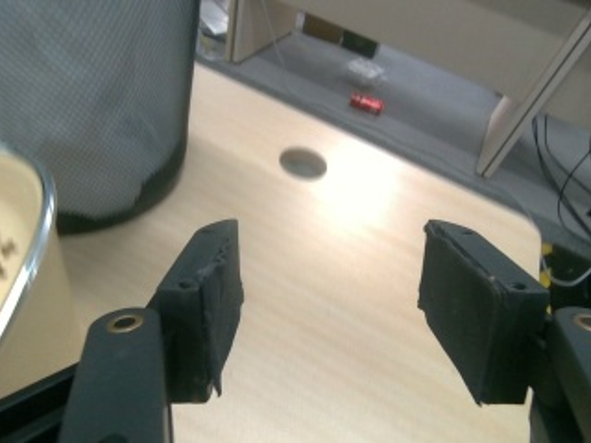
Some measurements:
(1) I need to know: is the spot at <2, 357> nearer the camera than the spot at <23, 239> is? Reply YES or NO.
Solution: YES
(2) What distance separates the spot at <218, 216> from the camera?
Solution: About 0.340m
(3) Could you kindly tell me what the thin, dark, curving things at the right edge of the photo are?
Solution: Black cables
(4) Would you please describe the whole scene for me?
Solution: Two black gripper fingers reach over a light wood-coloured tabletop with a round dark spot near its far edge. A dark mesh container and part of a cream container with a shiny rim are on the left. Beyond the table there is a grey floor with a small red object on it, some office-style furniture and a few cables.
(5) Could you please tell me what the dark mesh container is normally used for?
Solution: A mesh container like that is normally used as a bin for holding waste paper and other rubbish.
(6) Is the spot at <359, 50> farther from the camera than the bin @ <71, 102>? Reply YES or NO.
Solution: YES
